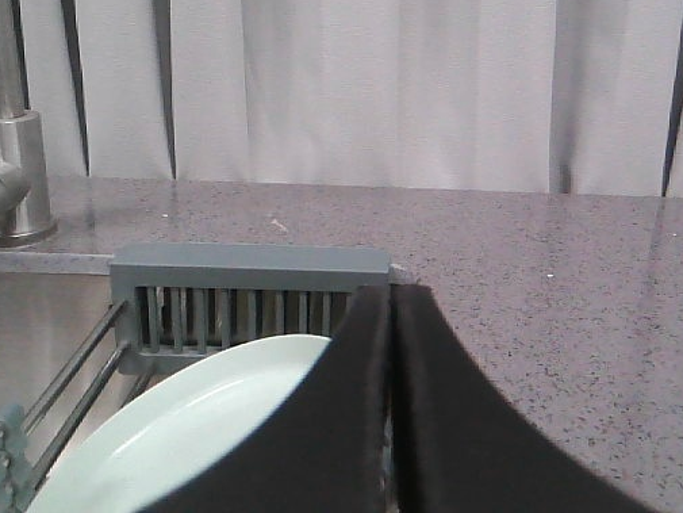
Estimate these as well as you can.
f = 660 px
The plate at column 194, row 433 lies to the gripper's left.
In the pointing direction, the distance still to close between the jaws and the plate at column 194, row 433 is 19 cm.
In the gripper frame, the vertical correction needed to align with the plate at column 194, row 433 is 20 cm down.
